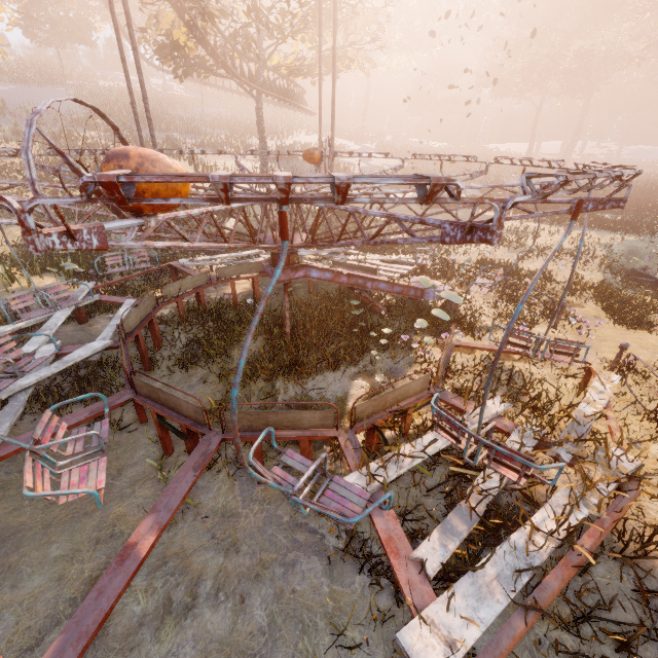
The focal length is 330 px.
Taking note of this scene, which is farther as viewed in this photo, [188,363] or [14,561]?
[188,363]

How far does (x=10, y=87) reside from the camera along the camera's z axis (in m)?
39.0

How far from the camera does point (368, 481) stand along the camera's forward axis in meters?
3.88

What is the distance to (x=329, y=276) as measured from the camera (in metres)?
7.29

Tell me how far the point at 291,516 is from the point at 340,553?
0.77 metres

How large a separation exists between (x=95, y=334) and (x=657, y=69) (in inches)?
3406

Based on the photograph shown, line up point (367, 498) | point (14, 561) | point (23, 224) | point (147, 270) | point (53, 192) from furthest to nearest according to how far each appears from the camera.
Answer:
point (53, 192) → point (147, 270) → point (14, 561) → point (367, 498) → point (23, 224)

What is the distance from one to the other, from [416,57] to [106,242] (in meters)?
92.6

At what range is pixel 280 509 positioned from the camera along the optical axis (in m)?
4.39

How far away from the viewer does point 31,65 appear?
48000 millimetres

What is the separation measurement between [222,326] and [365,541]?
673 centimetres

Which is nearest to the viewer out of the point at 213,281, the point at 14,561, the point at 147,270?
the point at 14,561

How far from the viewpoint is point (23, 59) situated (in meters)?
49.2

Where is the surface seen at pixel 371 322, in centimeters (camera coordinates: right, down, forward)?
(116, -18, 897)

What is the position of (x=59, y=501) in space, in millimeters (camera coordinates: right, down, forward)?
(-2504, 1598, 3053)

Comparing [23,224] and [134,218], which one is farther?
[134,218]

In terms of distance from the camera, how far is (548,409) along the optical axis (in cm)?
579

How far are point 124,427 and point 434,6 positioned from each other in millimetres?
58107

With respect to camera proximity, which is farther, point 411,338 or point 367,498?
point 411,338

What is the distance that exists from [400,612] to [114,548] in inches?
139

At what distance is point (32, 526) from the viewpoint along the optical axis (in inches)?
177

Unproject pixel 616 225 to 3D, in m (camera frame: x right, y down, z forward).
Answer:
(14.41, -5.18, 16.50)

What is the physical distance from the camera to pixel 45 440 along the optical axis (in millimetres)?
3361
